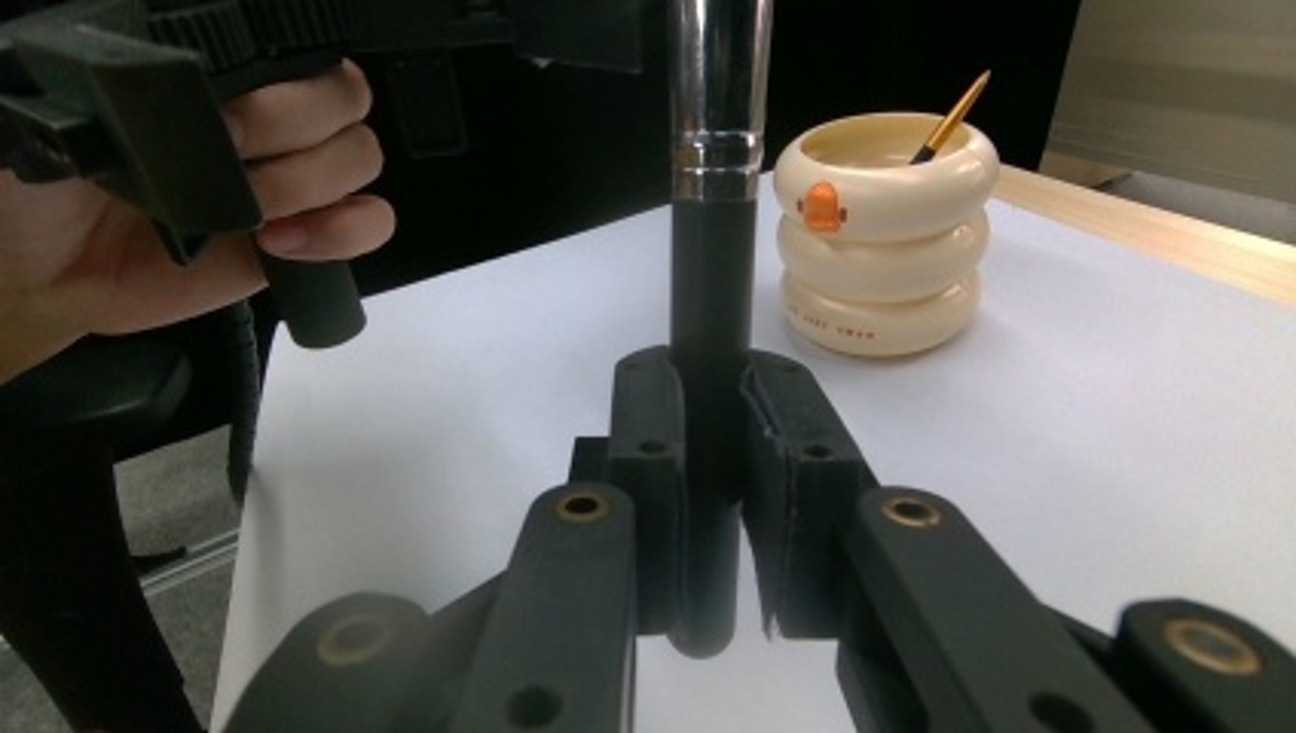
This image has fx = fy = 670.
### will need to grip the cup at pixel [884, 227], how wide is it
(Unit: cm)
approximately 9.6 cm

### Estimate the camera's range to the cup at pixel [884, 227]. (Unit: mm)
approximately 290 mm

